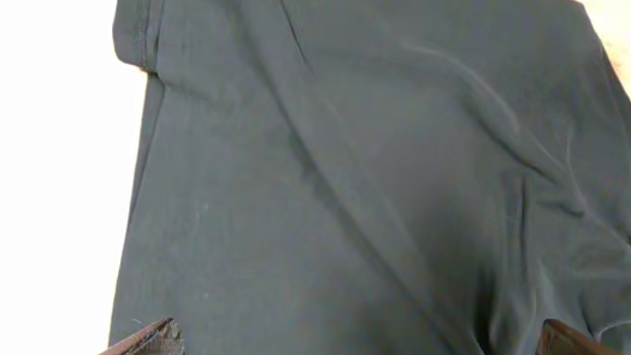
Counting only the direction the gripper points, the black garment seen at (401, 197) is ahead of the jaw tips by 8.7 inches.
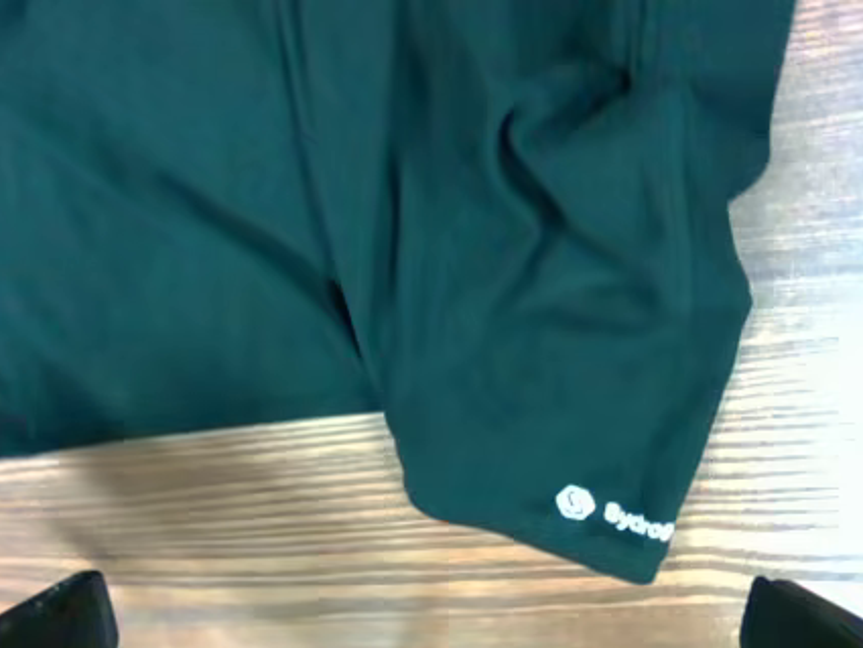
Counting only the direction the gripper points, the garment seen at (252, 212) is ahead of the jaw tips by 11.1 inches.
